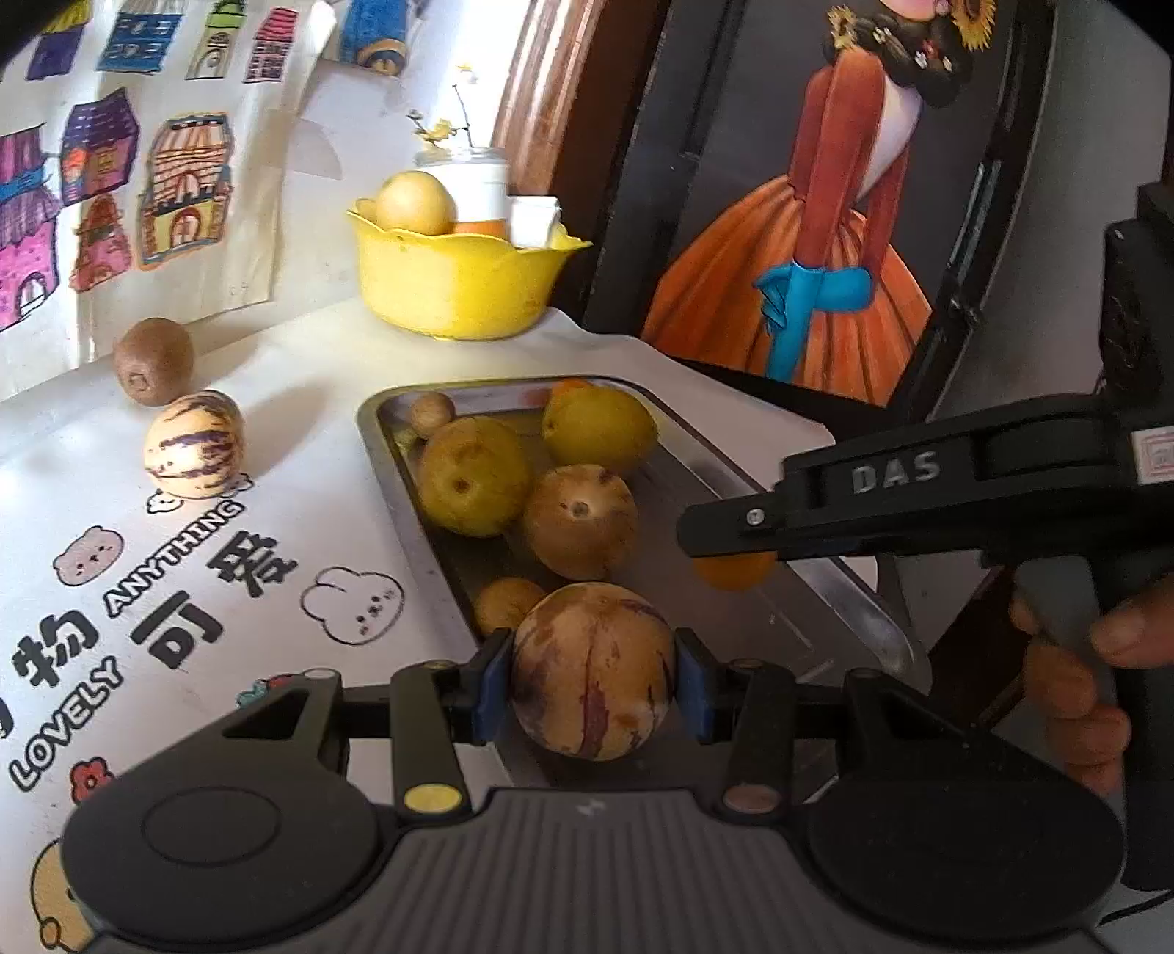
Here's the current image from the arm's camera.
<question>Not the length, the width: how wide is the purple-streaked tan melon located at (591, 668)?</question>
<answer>3.9cm</answer>
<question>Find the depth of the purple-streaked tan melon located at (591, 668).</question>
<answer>12.2cm</answer>
